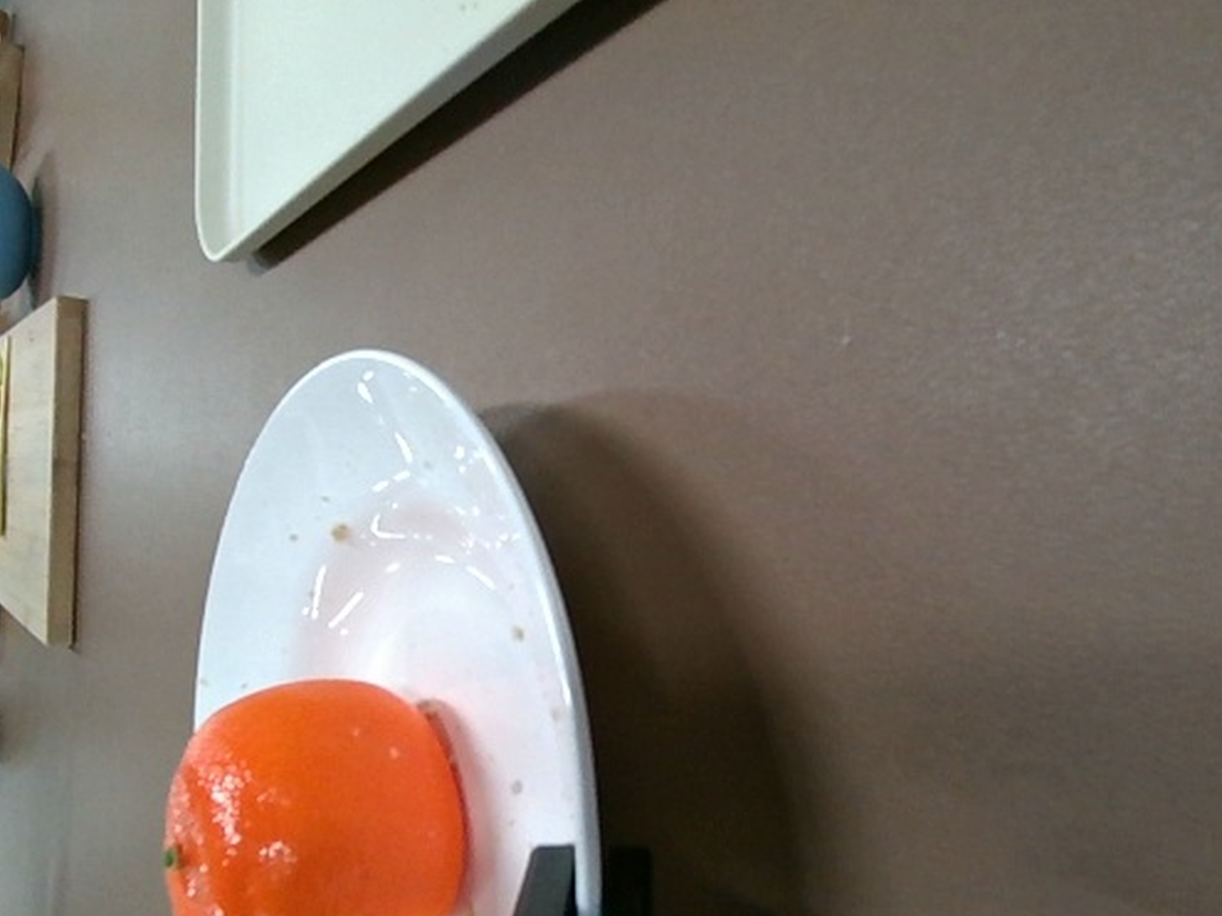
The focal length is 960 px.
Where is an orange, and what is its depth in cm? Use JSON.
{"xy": [317, 833], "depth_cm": 19.4}
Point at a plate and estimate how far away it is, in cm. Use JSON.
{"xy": [383, 556], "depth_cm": 25.0}
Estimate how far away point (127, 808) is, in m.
0.533
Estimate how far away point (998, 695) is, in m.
0.134
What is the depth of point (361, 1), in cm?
29.7
